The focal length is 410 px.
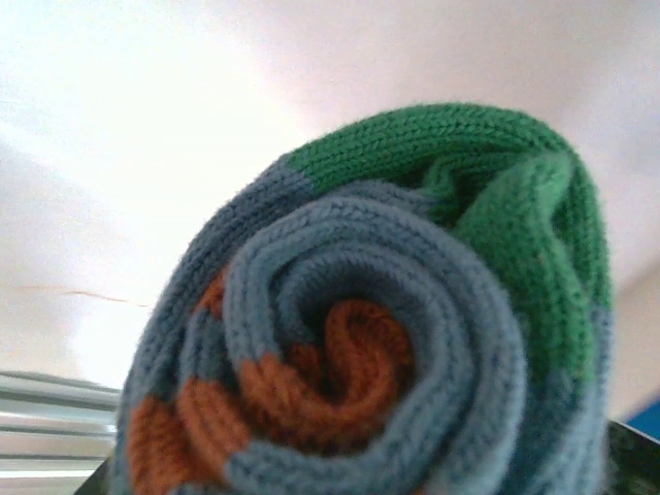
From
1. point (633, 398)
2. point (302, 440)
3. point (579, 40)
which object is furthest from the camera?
point (633, 398)

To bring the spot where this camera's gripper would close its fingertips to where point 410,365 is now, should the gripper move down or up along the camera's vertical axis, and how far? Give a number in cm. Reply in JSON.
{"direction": "up", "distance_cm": 1.7}

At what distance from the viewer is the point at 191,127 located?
175mm

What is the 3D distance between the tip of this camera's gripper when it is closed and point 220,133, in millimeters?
134

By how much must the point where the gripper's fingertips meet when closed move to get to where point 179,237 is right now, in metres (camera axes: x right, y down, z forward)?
(-0.080, -0.040, 0.117)

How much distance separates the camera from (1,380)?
22.2 cm

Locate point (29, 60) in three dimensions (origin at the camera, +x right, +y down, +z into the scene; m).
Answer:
(-0.102, -0.063, 0.137)

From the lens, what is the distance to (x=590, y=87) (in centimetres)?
26.9

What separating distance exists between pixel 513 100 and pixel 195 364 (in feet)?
0.825

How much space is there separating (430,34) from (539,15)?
69mm

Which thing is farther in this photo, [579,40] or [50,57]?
[579,40]

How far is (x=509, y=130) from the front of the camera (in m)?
0.067

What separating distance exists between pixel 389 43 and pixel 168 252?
0.151 metres

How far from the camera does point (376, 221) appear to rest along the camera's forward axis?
0.062m

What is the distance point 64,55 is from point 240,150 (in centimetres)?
7.5

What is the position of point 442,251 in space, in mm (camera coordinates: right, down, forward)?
(17, 1, 60)

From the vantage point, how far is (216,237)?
0.071 meters

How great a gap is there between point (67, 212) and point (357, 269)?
16.6cm

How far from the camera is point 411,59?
19.8cm

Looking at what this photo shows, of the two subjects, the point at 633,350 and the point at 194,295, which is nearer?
the point at 194,295

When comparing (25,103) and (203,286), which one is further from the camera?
(25,103)

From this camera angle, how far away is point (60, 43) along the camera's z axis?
13.7cm

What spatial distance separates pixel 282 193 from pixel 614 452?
8.49 inches

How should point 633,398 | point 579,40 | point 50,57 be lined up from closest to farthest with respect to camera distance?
point 50,57, point 579,40, point 633,398

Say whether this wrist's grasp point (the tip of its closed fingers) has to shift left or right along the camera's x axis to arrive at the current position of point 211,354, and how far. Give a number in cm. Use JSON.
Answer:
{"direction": "left", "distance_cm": 2.0}

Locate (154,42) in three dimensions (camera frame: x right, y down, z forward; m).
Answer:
(-0.065, -0.076, 0.149)

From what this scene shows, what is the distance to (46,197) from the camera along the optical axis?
0.168 meters
